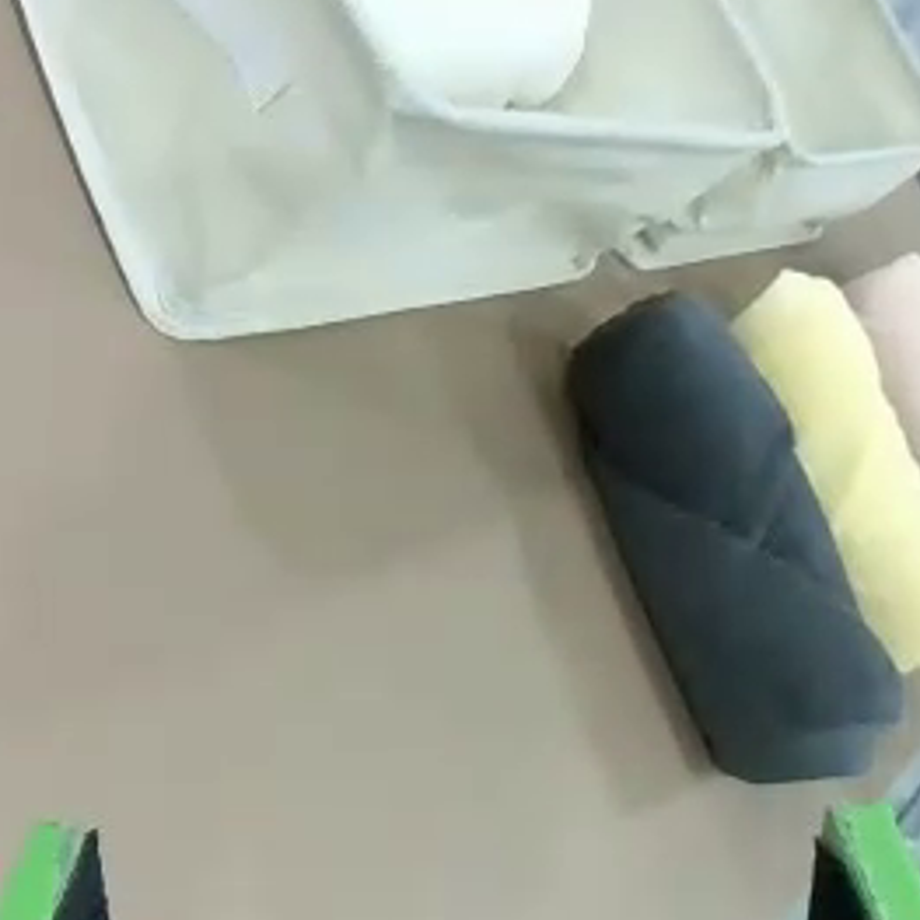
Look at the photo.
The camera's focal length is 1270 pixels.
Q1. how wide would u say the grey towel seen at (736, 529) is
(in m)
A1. Around 0.090 m across.

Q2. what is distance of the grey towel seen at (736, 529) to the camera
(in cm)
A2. Estimated at 51.8 cm.

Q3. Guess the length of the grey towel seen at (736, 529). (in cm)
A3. My estimate is 21.4 cm.

